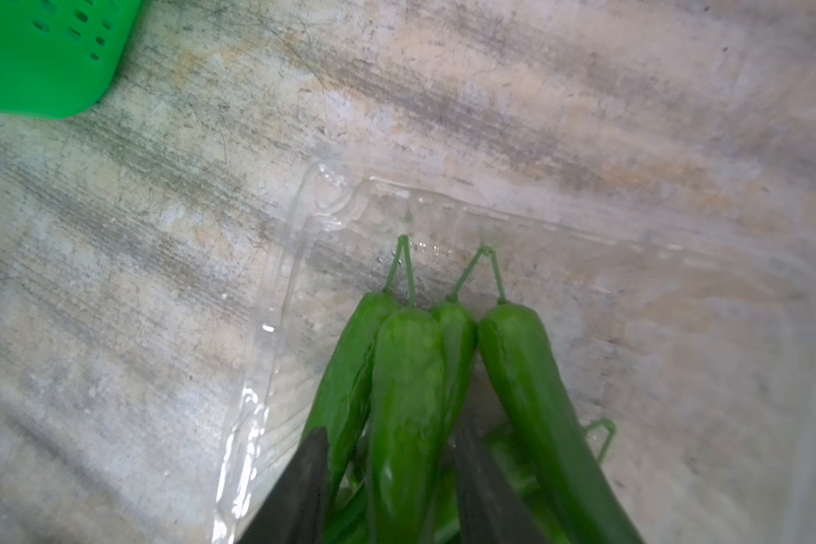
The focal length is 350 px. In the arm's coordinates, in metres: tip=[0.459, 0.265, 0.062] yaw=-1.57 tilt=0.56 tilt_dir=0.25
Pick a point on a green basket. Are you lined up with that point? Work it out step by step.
Green basket: at (18, 28)
Where the gripper would land: (391, 452)
Offset right in the picture ≈ -0.141 m
Offset up in the picture ≈ 0.129 m
Picture right, in the arm's axes = (cos(yaw), sin(yaw)) = (cos(-1.57), sin(-1.57)) = (0.001, -1.000)
Picture up, in the arm's axes = (-sin(yaw), cos(yaw)) = (1.000, 0.001)
Move = offset right · picture right + offset up · picture up = -0.141 · (0.001, -1.000) + 0.129 · (1.000, 0.001) = (0.129, 0.141) m
New position = tip + move = (0.459, 0.265) + (0.129, 0.141) = (0.588, 0.406) m
Length of the move = √(0.129² + 0.141²) = 0.191 m
Lined up (within 0.02 m)? 0.191 ≥ 0.02, so no
